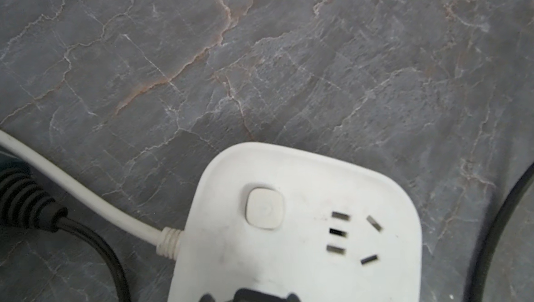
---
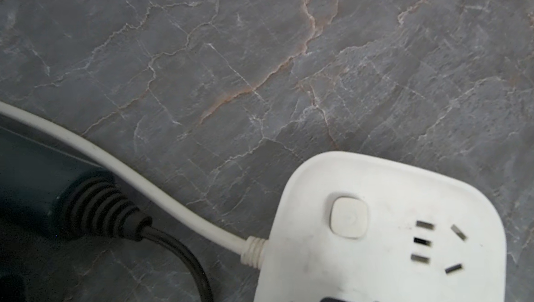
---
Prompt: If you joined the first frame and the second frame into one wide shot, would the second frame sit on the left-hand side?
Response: Yes

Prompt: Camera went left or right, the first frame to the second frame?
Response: Left

